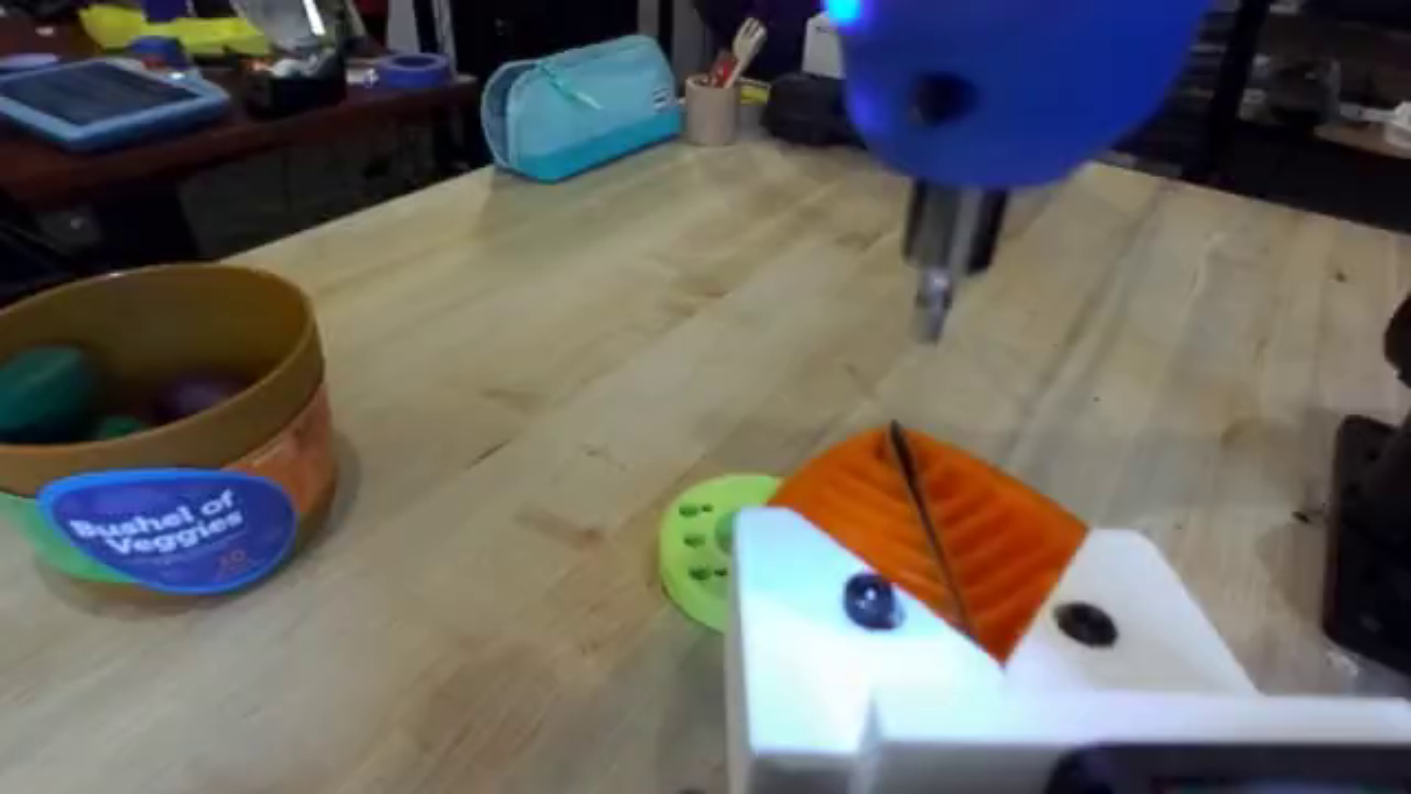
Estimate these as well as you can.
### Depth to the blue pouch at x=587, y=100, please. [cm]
77.0 centimeters

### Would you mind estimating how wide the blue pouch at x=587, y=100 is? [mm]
107 millimeters

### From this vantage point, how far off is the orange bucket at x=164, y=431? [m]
0.293 meters

